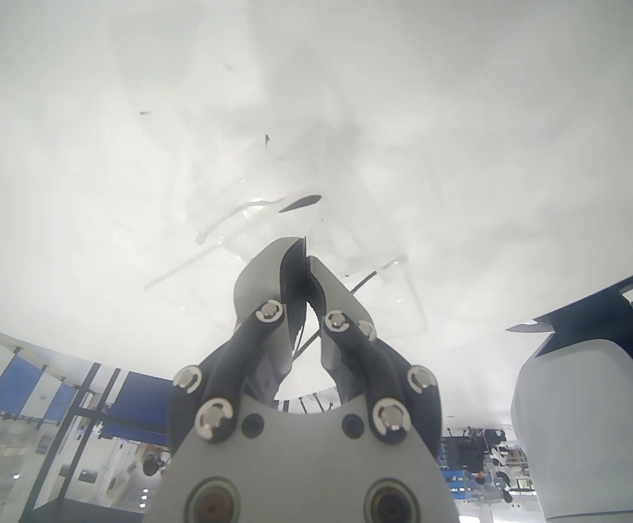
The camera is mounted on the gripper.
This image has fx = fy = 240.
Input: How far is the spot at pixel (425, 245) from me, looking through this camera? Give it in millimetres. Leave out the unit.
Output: 125
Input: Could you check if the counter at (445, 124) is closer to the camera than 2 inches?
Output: No
